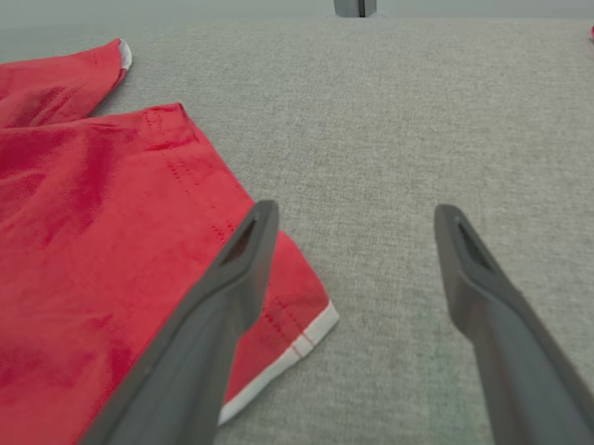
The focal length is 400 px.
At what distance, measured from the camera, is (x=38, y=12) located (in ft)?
2.34

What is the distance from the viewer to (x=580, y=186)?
145 millimetres

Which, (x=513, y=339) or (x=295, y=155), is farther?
(x=295, y=155)

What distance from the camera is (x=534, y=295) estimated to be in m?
0.12

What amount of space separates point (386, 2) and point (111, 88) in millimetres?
439

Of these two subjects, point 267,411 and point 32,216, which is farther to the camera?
point 32,216

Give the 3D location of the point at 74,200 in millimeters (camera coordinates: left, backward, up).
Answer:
(87, -169, 9)

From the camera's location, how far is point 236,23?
12.33 inches

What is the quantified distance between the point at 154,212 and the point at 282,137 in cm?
6.7

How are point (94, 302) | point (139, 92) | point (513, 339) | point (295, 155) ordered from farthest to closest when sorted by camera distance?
point (139, 92) → point (295, 155) → point (94, 302) → point (513, 339)

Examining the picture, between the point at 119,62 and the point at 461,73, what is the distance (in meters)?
0.21

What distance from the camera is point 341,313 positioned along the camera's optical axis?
0.431 feet

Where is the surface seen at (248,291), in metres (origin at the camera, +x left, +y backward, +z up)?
(0.010, -0.086, -0.014)

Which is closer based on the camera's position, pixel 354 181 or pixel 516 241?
pixel 516 241

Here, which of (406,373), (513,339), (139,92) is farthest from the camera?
(139,92)

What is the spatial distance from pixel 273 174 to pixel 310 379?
0.09 m

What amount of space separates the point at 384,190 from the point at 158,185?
0.10 metres

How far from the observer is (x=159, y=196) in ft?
0.56

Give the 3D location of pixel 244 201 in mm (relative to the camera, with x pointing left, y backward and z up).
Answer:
(21, -165, 9)

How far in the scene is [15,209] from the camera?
164 mm

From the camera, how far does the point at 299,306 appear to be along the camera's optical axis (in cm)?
12.0

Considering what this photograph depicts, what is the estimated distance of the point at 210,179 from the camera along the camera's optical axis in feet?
0.58

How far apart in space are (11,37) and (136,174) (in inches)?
11.92
